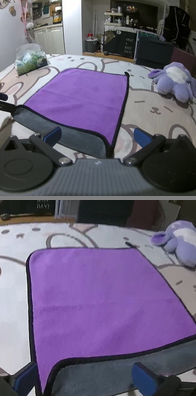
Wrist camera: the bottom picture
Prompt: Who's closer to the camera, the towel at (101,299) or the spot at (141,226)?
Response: the towel at (101,299)

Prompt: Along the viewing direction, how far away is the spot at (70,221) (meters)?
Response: about 1.920 meters

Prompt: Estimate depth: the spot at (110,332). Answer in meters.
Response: about 0.264 meters

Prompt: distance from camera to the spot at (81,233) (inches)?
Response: about 19.8 inches

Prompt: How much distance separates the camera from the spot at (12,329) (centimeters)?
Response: about 23.8 centimeters

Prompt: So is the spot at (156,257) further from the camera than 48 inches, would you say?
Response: nope

